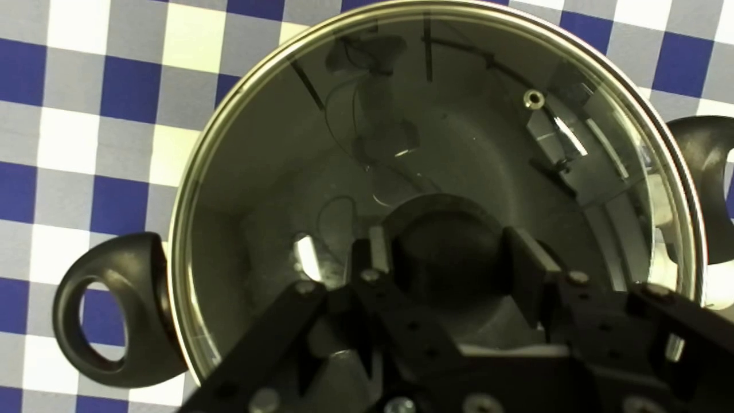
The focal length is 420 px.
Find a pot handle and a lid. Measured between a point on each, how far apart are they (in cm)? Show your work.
Pot handle: at (129, 321), depth ≈ 21.9 cm
Lid: at (458, 131), depth ≈ 21.3 cm
Difference across the image ≈ 19.6 cm
Depth difference = 21.9 - 21.3 = 0.6 cm
Distance = √(difference across the image² + depth difference²) = √(19.6² + 0.6²) = 19.6 cm
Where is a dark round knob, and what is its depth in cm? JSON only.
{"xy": [451, 241], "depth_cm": 15.3}
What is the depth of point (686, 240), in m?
0.195
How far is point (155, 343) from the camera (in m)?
0.223
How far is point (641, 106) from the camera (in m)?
0.195
